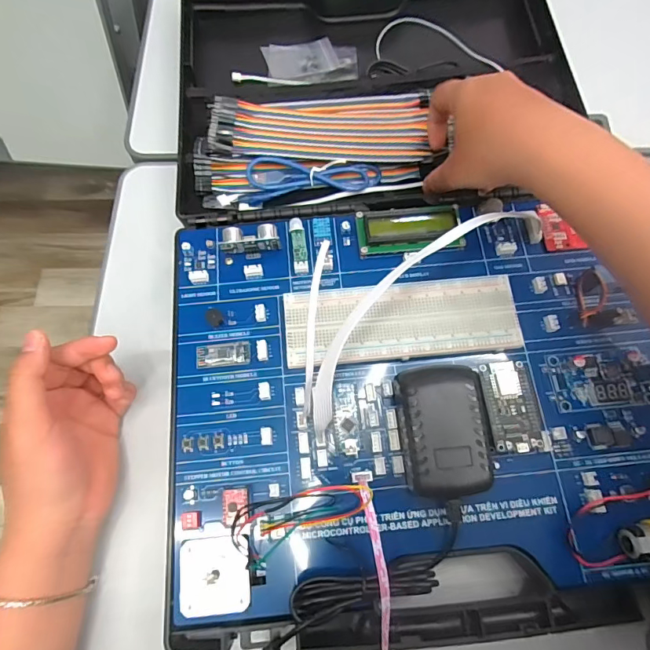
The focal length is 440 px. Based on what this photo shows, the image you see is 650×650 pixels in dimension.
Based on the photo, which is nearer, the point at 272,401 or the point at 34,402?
the point at 34,402

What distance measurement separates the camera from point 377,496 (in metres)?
0.282

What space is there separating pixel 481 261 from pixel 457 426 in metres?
0.139

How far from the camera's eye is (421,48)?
42.4cm

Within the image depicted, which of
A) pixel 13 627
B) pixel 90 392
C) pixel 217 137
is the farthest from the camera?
pixel 217 137

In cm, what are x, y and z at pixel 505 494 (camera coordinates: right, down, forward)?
(11.6, 10.9, 28.2)

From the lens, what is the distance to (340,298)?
318 millimetres

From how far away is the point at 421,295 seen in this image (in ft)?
1.038

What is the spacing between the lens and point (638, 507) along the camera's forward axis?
0.275 meters

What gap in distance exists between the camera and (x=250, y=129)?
38.4cm

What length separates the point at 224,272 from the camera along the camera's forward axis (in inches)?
13.13

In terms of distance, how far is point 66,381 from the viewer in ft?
0.969

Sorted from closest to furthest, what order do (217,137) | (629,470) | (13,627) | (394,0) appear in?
1. (13,627)
2. (629,470)
3. (217,137)
4. (394,0)

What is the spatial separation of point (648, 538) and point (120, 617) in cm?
33.5

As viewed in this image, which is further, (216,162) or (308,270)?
(216,162)

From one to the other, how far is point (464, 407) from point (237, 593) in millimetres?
179

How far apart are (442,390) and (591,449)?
11.4 centimetres

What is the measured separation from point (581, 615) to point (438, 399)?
0.512 ft

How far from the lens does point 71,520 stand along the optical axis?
26.1cm

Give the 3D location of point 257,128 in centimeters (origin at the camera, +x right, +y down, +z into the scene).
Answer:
(-5.9, -17.3, 38.6)

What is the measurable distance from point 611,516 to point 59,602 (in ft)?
1.124

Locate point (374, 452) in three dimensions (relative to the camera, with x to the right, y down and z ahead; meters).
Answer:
(0.032, 0.084, 0.288)

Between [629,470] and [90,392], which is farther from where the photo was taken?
[90,392]
